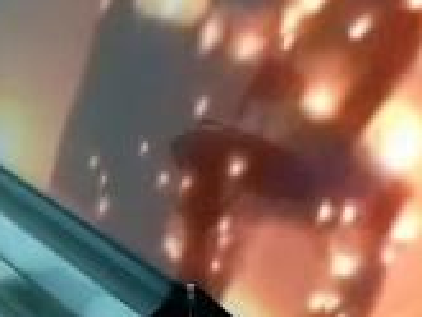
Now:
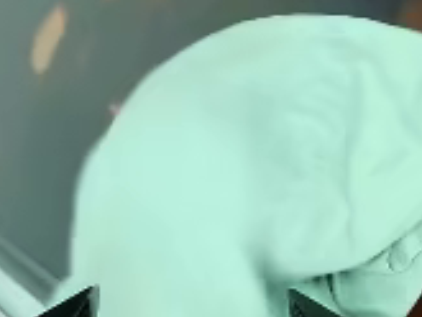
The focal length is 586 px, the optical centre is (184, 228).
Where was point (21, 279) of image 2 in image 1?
out of view
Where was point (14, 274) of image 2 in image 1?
out of view
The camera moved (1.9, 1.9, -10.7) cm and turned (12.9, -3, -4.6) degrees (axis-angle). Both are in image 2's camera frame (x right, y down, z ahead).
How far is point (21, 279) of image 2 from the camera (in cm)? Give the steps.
In image 1: out of view, so can't triangulate
Estimated depth: about 71.0 cm
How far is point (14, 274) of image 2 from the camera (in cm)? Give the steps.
In image 1: out of view, so can't triangulate
Estimated depth: about 72.2 cm
